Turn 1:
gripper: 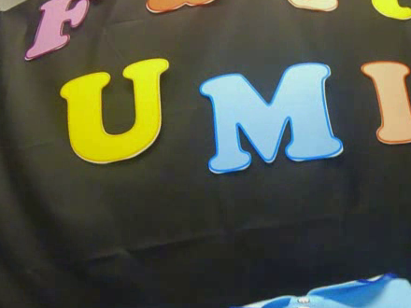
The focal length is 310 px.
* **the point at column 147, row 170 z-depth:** 33.3 in.
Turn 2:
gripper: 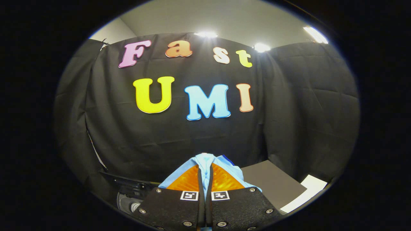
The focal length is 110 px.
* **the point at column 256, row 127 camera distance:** 41.2 in.
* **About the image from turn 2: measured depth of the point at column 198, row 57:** 30.6 in.
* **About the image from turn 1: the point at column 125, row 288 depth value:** 31.5 in.
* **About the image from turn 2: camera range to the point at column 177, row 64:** 28.7 in.
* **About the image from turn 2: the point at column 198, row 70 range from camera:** 31.3 in.
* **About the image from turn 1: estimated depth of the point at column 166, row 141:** 33.5 in.
